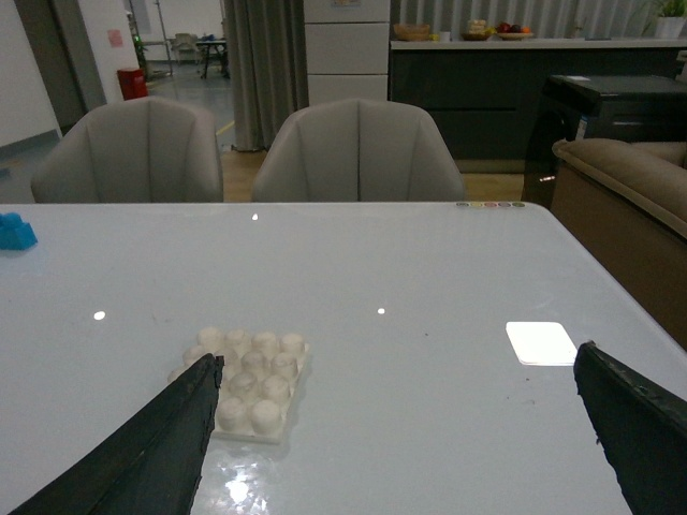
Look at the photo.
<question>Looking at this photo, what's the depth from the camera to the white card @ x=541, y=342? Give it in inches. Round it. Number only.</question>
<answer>20</answer>
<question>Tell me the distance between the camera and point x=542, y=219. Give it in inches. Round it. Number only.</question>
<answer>32</answer>
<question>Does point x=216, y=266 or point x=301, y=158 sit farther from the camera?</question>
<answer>point x=301, y=158</answer>
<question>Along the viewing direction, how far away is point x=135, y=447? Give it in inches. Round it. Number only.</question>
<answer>3</answer>
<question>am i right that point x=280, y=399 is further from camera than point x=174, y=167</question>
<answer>No</answer>
